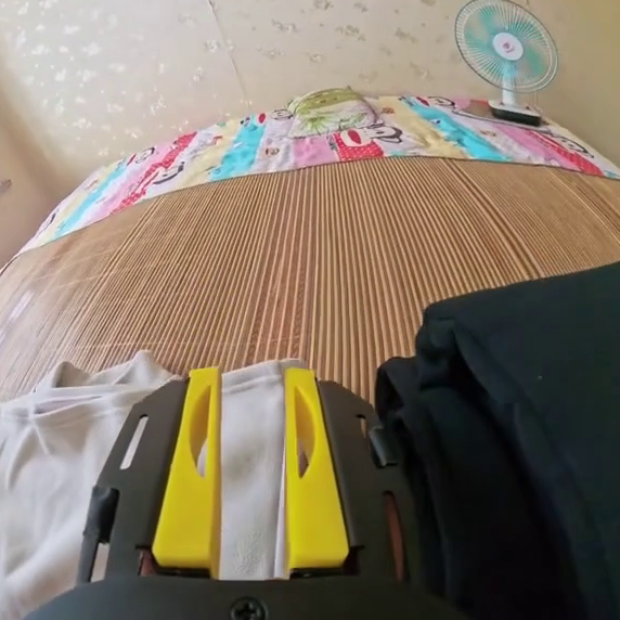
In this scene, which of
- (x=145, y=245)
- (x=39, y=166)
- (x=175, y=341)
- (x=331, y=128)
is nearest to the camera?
(x=175, y=341)

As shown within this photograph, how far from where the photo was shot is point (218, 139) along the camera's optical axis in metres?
1.34

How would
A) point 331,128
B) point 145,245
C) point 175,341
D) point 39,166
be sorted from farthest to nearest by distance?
point 39,166 → point 331,128 → point 145,245 → point 175,341

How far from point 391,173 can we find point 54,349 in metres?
0.88

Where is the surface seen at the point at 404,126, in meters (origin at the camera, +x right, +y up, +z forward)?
(0.383, 0.708, 1.070)

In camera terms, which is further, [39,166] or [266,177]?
[39,166]

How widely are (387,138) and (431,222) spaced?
1.915 feet

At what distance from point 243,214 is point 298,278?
295 millimetres

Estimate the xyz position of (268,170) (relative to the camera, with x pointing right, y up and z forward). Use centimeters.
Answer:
(-11.1, 43.1, 89.7)

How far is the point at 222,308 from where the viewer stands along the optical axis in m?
0.47

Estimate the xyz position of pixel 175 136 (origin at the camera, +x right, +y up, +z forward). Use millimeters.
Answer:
(-741, 1093, 1595)

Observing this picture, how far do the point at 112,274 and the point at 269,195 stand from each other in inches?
16.82

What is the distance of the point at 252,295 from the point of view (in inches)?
19.13

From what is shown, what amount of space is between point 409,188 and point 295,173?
0.32 metres

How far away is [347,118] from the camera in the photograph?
1148mm

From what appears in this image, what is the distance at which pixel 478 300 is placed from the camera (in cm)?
16.4

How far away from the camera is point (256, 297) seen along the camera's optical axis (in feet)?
1.57

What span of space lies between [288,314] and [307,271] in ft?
0.33

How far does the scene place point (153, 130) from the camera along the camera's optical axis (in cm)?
155.2

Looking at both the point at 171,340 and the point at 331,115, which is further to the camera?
the point at 331,115

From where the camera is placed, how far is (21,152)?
141.3 centimetres

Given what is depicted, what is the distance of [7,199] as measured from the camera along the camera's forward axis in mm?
1339

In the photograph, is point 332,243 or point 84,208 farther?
point 84,208
